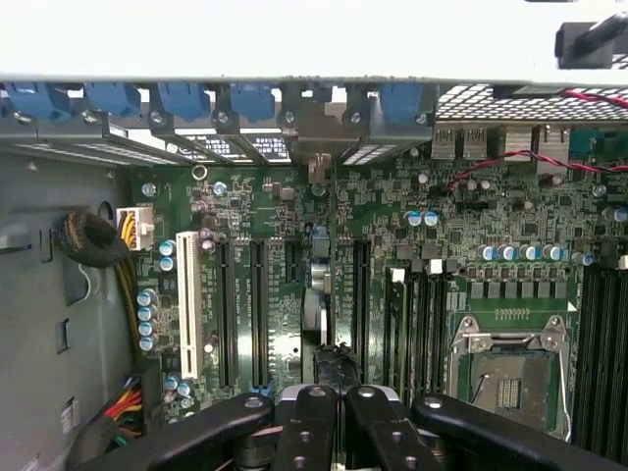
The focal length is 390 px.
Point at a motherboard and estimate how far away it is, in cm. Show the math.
Pixel: (445, 275)
Opposite edges: (139, 274), (582, 294)
Span in pixels = √((582 - 139)² + (294 - 274)²) = 443 px
Physical span ≈ 27.3 cm
Distance = focal length · physical span / span in pixels = 390 · 27.3 / 443 = 24.0 cm
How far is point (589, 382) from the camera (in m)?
0.244
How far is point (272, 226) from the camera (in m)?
0.231
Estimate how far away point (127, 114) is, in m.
0.112
